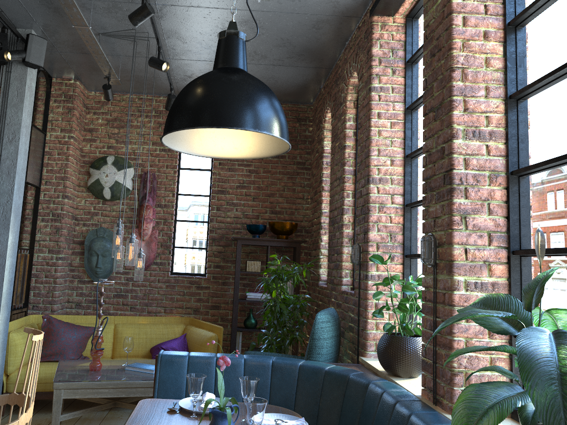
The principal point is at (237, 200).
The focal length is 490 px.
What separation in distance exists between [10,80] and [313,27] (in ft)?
8.56

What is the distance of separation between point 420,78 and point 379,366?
189cm

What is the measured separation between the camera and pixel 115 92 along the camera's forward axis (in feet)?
18.9

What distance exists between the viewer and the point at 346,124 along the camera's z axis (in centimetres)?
415

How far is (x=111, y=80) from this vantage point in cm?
501

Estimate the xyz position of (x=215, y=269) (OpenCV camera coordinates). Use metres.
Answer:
(-0.25, 0.80, 5.55)

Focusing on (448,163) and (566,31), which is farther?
(448,163)

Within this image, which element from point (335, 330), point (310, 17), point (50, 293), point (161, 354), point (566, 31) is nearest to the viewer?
point (566, 31)

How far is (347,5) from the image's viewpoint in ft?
11.9

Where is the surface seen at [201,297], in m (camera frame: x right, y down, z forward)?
(-0.40, 1.11, 5.50)

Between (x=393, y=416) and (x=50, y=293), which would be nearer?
(x=393, y=416)

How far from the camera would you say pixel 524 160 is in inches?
82.1

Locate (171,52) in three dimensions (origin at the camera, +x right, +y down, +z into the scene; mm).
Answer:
(-616, -1387, 4583)

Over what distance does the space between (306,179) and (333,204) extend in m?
1.33

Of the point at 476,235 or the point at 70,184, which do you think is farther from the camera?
the point at 70,184

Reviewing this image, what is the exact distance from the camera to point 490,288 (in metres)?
2.06

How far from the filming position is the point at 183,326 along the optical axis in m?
5.34

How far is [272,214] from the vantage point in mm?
5659

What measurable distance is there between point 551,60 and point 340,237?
2.31m

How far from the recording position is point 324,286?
4.62 m

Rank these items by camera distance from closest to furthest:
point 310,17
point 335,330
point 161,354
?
point 161,354 < point 335,330 < point 310,17

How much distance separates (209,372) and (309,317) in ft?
8.46

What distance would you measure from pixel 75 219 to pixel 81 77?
1.59m
